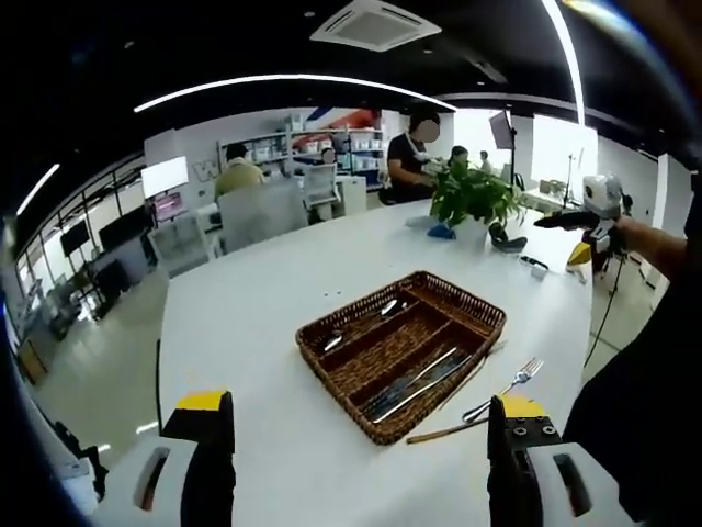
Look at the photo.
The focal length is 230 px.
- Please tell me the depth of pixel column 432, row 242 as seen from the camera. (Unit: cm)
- approximately 86.5 centimetres
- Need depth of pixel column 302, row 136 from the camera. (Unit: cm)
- approximately 379.5 centimetres
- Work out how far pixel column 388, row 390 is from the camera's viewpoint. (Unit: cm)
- approximately 34.6 centimetres
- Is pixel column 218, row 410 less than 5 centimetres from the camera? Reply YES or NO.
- NO
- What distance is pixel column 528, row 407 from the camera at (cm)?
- approximately 7.4 centimetres
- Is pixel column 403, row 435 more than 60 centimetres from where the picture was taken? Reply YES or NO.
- NO
